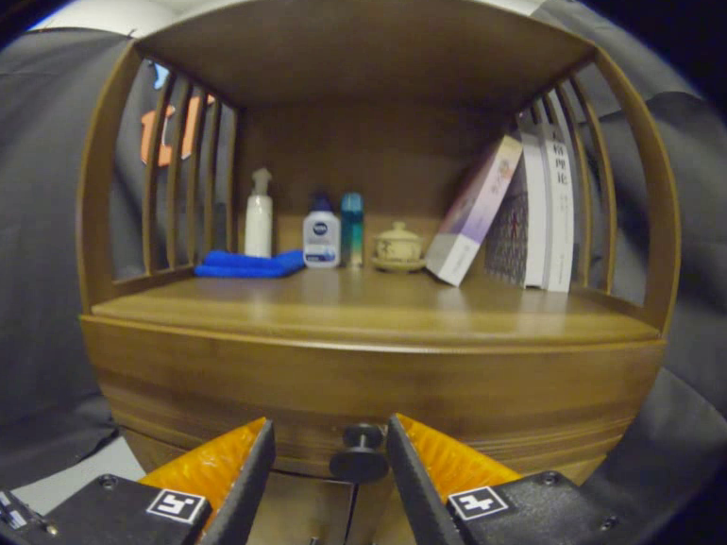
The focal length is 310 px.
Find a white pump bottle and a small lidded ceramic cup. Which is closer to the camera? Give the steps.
White pump bottle: pixel (258, 217), depth ~ 48.5 cm
Small lidded ceramic cup: pixel (397, 248), depth ~ 42.9 cm
Depths: 42.9 < 48.5
Closer: small lidded ceramic cup
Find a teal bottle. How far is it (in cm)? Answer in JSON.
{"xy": [351, 228], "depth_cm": 47.9}
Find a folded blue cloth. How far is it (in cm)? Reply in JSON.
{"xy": [250, 263], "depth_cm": 40.8}
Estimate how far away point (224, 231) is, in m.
0.523
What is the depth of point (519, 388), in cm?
17.1
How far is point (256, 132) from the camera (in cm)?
48.5
